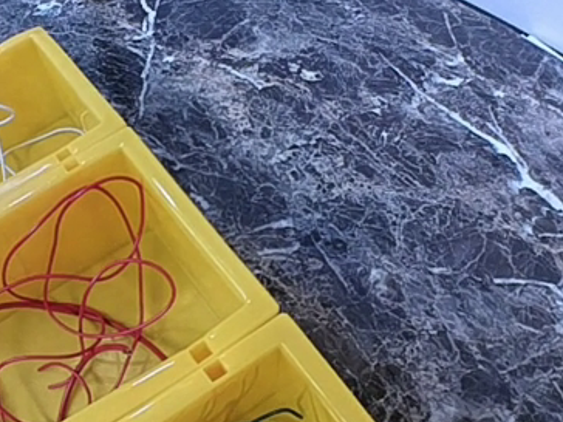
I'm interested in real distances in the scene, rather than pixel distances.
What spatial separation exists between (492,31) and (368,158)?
0.616 ft

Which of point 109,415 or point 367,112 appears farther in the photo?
point 367,112

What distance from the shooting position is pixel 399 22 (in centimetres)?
41.6

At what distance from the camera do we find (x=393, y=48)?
397mm

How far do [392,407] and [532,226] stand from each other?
5.76 inches

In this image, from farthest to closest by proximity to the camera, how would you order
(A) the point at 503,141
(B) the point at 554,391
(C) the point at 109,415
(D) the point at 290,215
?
(A) the point at 503,141
(D) the point at 290,215
(B) the point at 554,391
(C) the point at 109,415

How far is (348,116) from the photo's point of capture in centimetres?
35.8

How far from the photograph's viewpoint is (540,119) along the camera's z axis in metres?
0.360

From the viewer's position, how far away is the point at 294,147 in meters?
0.343

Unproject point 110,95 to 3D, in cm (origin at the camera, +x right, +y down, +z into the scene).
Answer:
(-12.5, -8.7, 37.1)

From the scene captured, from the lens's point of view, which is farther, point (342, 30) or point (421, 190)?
point (342, 30)

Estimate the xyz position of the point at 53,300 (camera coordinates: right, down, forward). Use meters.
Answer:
(-0.125, 0.050, 0.271)

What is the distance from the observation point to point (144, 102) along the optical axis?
36.6cm

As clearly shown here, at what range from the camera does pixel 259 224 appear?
1.020ft

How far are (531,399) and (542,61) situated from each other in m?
0.274

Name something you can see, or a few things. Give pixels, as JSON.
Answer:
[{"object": "red cable", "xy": [54, 313]}]

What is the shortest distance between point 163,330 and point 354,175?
0.150 m

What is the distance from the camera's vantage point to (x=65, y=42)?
40.7 cm
